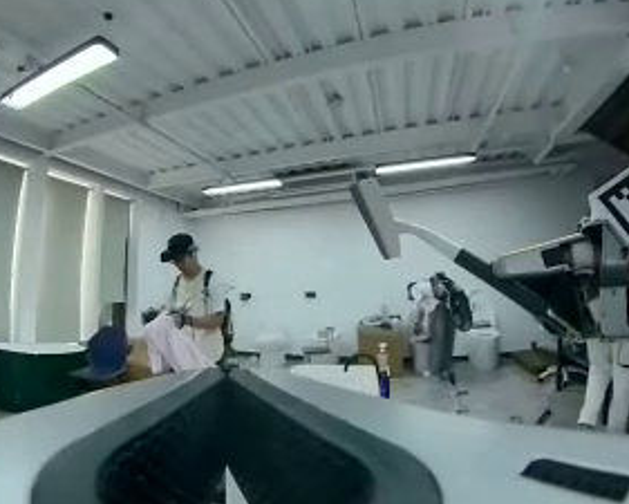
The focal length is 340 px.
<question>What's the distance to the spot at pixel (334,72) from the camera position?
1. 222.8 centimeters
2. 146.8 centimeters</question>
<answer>1. 222.8 centimeters</answer>
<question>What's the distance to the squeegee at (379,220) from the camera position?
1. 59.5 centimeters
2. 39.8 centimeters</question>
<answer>2. 39.8 centimeters</answer>
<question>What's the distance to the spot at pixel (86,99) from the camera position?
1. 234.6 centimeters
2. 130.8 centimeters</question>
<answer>1. 234.6 centimeters</answer>
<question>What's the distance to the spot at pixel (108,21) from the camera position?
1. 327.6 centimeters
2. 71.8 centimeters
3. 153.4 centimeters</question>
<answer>3. 153.4 centimeters</answer>
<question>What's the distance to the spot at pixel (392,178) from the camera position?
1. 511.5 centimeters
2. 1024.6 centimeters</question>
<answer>1. 511.5 centimeters</answer>
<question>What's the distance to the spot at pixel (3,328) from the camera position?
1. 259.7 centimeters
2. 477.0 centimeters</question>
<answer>1. 259.7 centimeters</answer>
